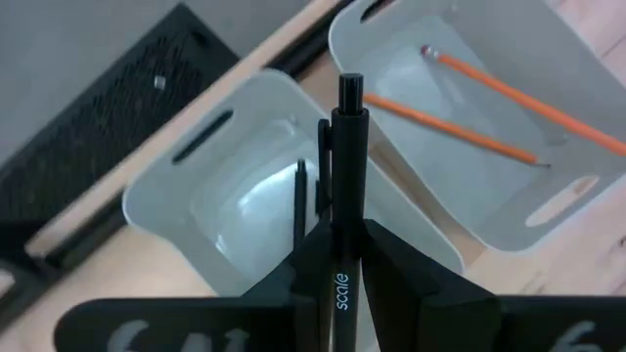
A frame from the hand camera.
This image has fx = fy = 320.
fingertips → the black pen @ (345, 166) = 1.2 inches
